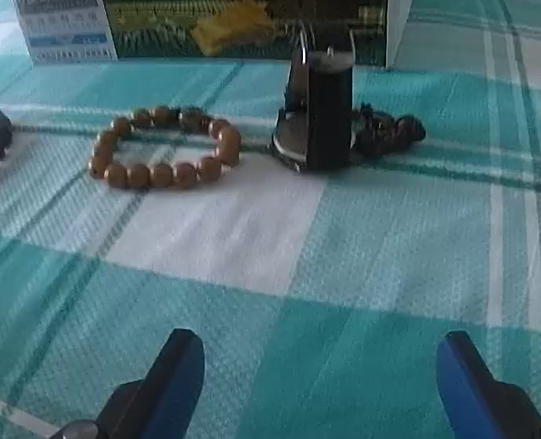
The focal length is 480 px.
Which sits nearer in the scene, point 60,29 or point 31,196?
point 31,196

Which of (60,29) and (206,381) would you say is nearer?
(206,381)

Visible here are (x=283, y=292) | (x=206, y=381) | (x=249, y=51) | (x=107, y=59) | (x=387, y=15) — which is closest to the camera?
(x=206, y=381)

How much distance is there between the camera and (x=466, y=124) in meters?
0.230

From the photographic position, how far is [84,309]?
171 mm

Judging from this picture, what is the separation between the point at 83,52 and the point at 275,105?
16.1cm

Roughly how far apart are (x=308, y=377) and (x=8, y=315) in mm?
121

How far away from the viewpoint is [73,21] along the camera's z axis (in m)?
0.294

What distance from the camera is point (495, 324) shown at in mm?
151

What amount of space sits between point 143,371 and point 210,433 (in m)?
0.032

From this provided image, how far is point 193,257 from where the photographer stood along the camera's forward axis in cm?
18.5

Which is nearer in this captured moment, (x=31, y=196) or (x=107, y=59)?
(x=31, y=196)

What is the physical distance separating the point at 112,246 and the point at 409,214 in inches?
4.84

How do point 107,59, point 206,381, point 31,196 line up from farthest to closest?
point 107,59 → point 31,196 → point 206,381

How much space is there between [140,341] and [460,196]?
142 mm

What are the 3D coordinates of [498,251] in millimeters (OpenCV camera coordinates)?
(88, 13, 172)

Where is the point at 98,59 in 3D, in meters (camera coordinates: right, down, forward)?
(-0.124, -0.112, 0.315)

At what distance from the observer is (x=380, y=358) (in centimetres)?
14.8

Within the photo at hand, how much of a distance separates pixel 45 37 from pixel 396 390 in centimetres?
32.6

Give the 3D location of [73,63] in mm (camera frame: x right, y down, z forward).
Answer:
(-148, -113, 322)

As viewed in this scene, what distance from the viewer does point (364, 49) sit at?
266 millimetres

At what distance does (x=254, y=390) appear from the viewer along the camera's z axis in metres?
0.144

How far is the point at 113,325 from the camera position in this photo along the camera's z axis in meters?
0.165
